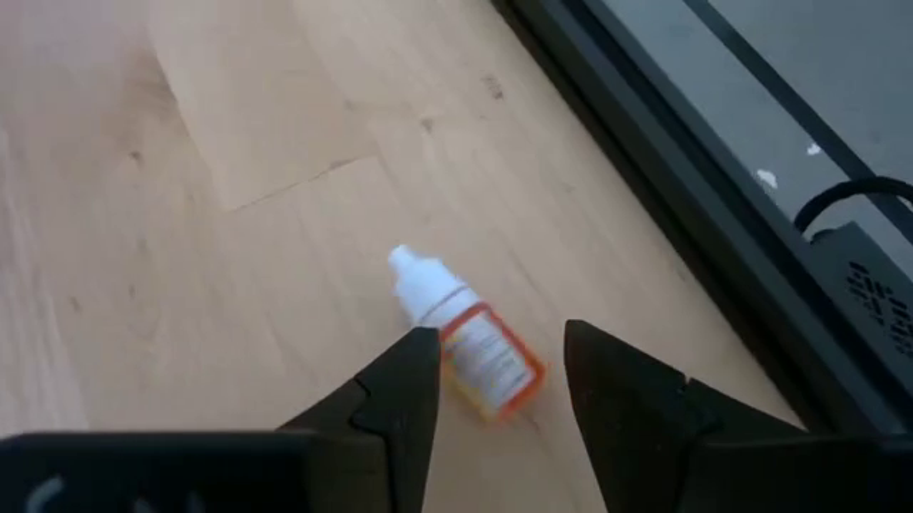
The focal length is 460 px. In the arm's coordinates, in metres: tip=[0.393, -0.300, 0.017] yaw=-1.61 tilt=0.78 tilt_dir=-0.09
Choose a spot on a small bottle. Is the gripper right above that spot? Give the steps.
Small bottle: pixel (492, 365)
Where the gripper would land: (502, 337)
Error right in the picture ≈ -0.003 m
Error up in the picture ≈ -0.007 m
Picture right, in the arm's axes = (cos(yaw), sin(yaw)) = (cos(-1.61), sin(-1.61)) = (-0.039, -0.999)
Picture up, in the arm's axes = (-sin(yaw), cos(yaw)) = (0.999, -0.039)
Move = error right × picture right + error up × picture up = -0.003 × (-0.039, -0.999) + (-0.007) × (0.999, -0.039) = (-0.007, 0.003) m
Target = tip + move = (0.393, -0.300) + (-0.007, 0.003) = (0.386, -0.297) m
Distance to move = √((-0.007)² + 0.003²) = 0.008 m
Lined up (within 0.02 m)? 0.008 < 0.02, so yes
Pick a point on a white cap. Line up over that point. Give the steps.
White cap: pixel (430, 284)
Where the gripper would land: (502, 337)
Error right in the picture ≈ -0.018 m
Error up in the picture ≈ 0.013 m
Picture right, in the arm's axes = (cos(yaw), sin(yaw)) = (cos(-1.61), sin(-1.61)) = (-0.039, -0.999)
Picture up, in the arm's axes = (-sin(yaw), cos(yaw)) = (0.999, -0.039)
Move = error right × picture right + error up × picture up = -0.018 × (-0.039, -0.999) + 0.013 × (0.999, -0.039) = (0.014, 0.017) m
Target = tip + move = (0.393, -0.300) + (0.014, 0.017) = (0.407, -0.283) m
Distance to move = √(0.014² + 0.017²) = 0.022 m
Lined up before the move (within 0.02 m)? 0.022 ≥ 0.02, so no
